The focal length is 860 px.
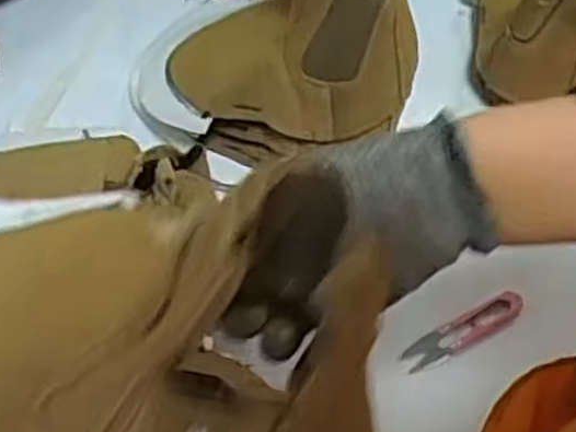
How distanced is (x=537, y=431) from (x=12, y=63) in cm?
61.5

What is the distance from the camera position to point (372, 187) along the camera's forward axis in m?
0.348

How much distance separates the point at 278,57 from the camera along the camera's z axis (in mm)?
678

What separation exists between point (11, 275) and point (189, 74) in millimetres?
399

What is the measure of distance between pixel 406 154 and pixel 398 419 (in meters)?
0.331

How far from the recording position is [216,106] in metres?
0.717

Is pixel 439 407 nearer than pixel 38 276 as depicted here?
No

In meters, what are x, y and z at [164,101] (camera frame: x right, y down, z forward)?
(-0.103, -0.097, 0.741)

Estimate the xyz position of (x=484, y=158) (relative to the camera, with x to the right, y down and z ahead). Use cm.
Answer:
(8.2, -2.4, 35.3)

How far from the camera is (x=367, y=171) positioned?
35.1cm

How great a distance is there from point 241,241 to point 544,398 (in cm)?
27.8

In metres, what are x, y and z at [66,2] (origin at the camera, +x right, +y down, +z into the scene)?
(-0.224, -0.217, 0.903)

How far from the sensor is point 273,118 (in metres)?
0.701

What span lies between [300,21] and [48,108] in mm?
278

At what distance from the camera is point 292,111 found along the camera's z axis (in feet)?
2.264

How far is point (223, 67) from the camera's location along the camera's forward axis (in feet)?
2.322

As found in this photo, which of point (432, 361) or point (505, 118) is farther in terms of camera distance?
point (432, 361)

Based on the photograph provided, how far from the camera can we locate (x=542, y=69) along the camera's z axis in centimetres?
67.6

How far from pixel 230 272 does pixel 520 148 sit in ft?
0.549

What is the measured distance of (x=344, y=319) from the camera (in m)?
0.241
